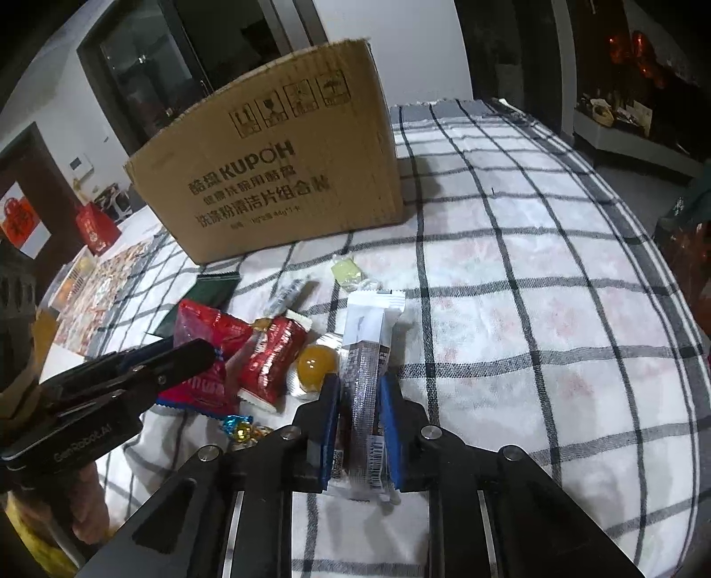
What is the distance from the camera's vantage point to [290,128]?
5.87 inches

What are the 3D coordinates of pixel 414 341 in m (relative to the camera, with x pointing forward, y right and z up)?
(0.154, 0.031, -0.020)

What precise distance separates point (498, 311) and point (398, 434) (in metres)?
0.11

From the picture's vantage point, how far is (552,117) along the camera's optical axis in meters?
1.64

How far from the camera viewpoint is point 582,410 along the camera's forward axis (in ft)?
0.33

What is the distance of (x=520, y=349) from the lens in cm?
13.1

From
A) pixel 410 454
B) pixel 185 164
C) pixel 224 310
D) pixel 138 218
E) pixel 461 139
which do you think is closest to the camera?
pixel 410 454

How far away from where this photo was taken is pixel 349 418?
0.11 m

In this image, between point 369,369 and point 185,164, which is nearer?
point 369,369

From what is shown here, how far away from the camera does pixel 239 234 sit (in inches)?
9.12

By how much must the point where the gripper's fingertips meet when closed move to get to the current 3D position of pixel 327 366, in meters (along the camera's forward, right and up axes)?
(0.017, -0.019, 0.004)

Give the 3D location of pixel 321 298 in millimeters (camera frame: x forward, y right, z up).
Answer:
(193, -27, 6)

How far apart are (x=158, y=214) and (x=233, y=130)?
0.13m

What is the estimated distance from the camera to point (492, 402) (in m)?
0.12

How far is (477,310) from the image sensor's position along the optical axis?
0.505 feet

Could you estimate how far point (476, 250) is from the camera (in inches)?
7.14

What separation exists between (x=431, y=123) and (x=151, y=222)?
0.66 meters

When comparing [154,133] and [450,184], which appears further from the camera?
[154,133]

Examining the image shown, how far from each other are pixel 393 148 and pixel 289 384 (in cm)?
17.0

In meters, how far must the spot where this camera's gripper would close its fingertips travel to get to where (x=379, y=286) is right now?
0.07

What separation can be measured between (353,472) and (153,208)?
0.905ft

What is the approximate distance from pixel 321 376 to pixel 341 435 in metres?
0.04

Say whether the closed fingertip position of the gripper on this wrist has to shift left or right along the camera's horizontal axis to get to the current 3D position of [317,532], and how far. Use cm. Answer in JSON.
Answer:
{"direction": "left", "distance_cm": 2.2}

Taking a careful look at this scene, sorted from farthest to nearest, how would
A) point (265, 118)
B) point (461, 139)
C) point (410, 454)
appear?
point (461, 139)
point (265, 118)
point (410, 454)

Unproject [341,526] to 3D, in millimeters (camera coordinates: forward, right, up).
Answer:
(102, -9, -107)

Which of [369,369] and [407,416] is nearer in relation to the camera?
[407,416]

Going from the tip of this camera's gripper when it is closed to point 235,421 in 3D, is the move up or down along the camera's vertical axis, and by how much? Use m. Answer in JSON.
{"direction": "down", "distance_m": 0.030}
